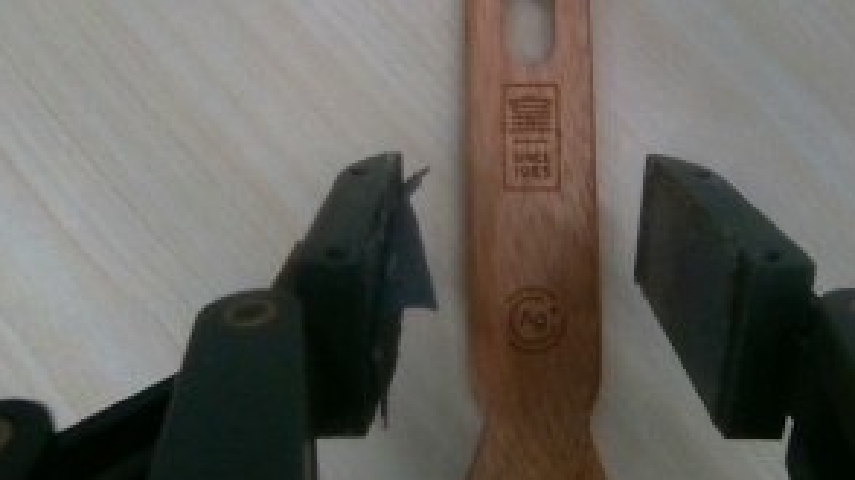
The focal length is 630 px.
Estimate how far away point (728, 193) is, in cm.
8.5
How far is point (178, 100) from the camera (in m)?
0.13
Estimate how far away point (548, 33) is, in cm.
13.0
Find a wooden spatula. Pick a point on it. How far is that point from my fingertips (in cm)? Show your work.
Where the fingertips would meet: at (513, 208), depth ~ 11.2 cm
Wooden spatula: at (530, 173), depth ~ 11.9 cm
Ahead = object depth - fingertip depth = 11.9 - 11.2 = 0.7 cm
Right of the fingertips ~ 0.4 cm
Down from the fingertips ~ -0.6 cm
Total distance = sqrt(ahead**2 + right**2 + down**2) = sqrt(0.7**2 + 0.4**2 + (-0.6)**2) = 1.0 cm
